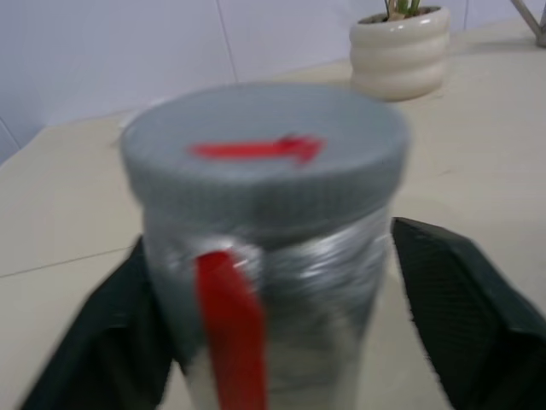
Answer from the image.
Between the surface at 246,60 and the surface at 370,75, how far is it, in millimetres? 281
So how far away from us is the surface at 397,34 in this picture, in millimetres? 341
What is the direct line distance between the surface at 23,126 and the surface at 397,34, in millimetres? 641
hey which is further back, the surface at 370,75 or the surface at 239,34 surface at 239,34
If you measured straight from the surface at 431,239 to the surface at 239,34 with a ruler, what would you get, in millimetres? 577
